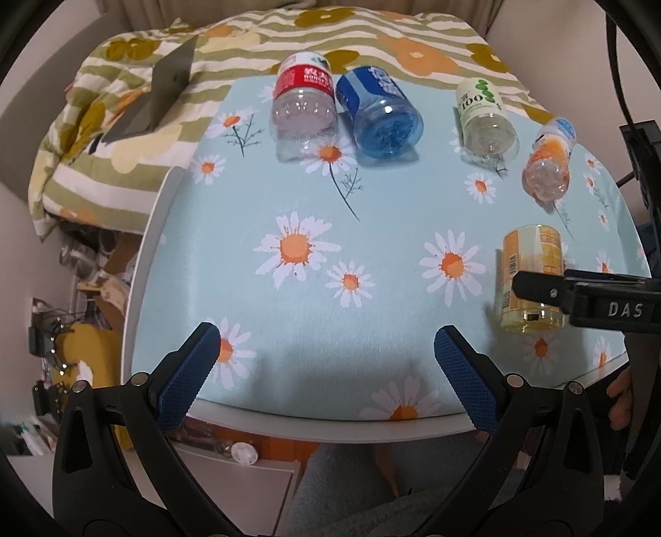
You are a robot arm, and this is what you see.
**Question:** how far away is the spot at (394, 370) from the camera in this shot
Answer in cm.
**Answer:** Roughly 17.0 cm from the viewpoint.

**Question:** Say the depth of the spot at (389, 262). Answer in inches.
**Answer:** Looks like 7.9 in.

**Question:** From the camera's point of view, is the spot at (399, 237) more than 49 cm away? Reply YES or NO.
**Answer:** NO

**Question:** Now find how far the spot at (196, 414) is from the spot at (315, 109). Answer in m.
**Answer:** It's about 0.260 m.

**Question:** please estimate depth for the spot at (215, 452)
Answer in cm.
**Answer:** Estimated at 65.5 cm.

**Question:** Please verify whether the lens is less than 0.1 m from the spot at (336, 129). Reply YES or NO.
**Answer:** NO

